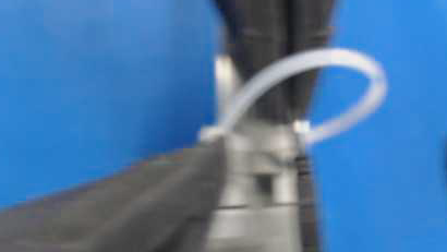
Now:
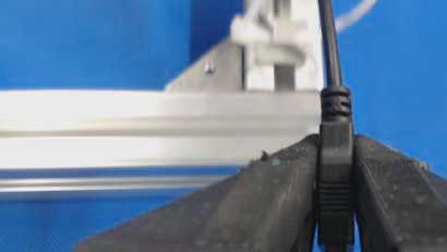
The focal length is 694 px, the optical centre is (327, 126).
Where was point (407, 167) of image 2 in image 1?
on the gripper
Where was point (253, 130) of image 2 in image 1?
out of view
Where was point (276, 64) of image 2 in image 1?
[256, 174]
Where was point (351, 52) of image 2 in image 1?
[344, 146]
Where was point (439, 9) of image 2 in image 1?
[443, 90]
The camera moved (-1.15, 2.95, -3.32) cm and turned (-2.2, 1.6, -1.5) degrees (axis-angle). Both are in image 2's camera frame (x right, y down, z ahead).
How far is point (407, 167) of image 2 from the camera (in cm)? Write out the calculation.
In image 1: it moves with the camera, so can't triangulate
Depth by eye ≈ 12.1 cm
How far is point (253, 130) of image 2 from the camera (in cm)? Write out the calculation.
In image 1: out of view, so can't triangulate
Depth by eye ≈ 24.8 cm
